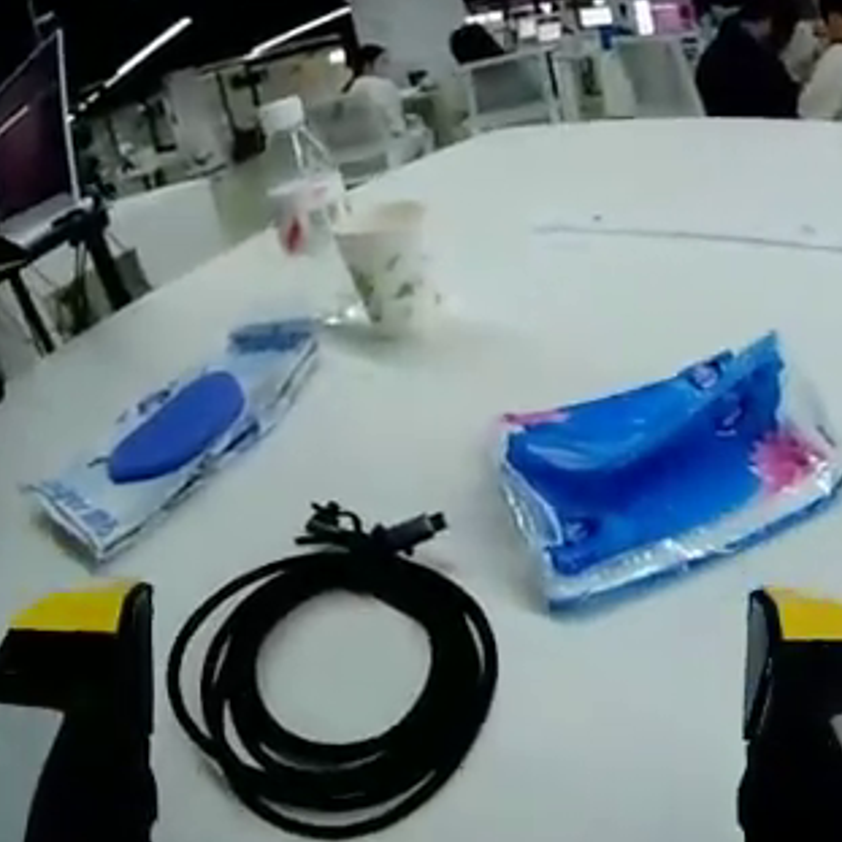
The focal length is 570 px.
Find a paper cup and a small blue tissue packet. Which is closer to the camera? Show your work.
Paper cup: pixel (383, 253), depth ~ 35.7 cm
Small blue tissue packet: pixel (643, 483), depth ~ 20.5 cm
Compare the depths: 20.5 < 35.7
Answer: small blue tissue packet
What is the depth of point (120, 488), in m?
0.292
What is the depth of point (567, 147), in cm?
86.2
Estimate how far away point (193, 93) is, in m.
4.597
